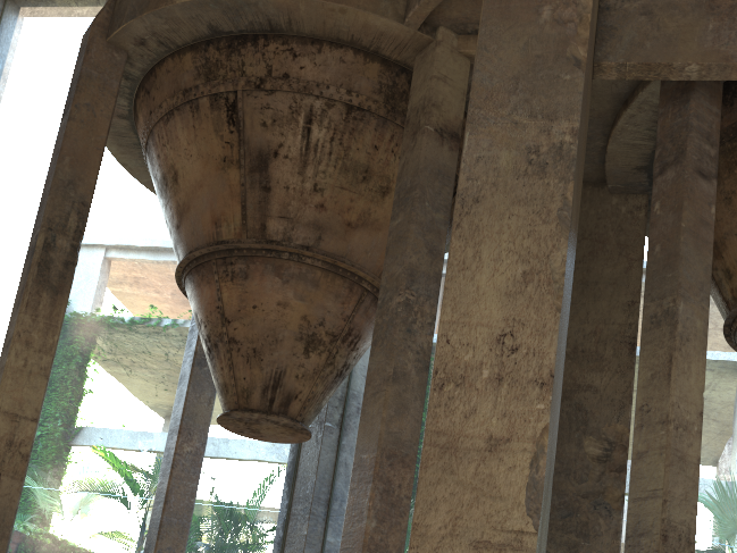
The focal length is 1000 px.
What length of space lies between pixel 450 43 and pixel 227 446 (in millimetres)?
38161

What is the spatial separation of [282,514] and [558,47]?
1285 inches

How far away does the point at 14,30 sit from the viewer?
137ft

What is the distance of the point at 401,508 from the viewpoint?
6488 mm

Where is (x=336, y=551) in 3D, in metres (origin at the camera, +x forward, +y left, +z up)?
(35.54, 1.18, -9.98)

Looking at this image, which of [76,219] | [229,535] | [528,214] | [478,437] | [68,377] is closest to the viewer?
[478,437]

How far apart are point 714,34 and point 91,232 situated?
2121cm

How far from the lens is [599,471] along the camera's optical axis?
27.2 feet

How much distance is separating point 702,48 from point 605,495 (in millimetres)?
3560

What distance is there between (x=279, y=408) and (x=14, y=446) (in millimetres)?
2123

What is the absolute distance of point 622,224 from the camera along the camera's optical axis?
30.5ft

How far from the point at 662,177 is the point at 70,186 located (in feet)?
14.6

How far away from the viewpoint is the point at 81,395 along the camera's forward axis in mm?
44277

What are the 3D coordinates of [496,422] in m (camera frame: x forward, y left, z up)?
(4.99, -0.65, -0.73)

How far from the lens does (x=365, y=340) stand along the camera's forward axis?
870 cm

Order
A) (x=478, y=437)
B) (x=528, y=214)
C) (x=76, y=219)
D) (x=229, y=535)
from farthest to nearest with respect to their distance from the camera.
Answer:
1. (x=229, y=535)
2. (x=76, y=219)
3. (x=528, y=214)
4. (x=478, y=437)

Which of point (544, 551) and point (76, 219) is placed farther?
point (76, 219)

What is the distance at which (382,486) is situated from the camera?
21.2 feet

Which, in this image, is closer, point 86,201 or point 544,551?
point 544,551

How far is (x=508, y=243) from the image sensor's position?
5435 millimetres

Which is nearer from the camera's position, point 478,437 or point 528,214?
point 478,437

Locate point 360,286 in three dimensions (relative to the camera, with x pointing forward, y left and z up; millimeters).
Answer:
(8421, 65, -91)

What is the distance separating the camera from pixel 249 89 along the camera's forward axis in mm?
8231
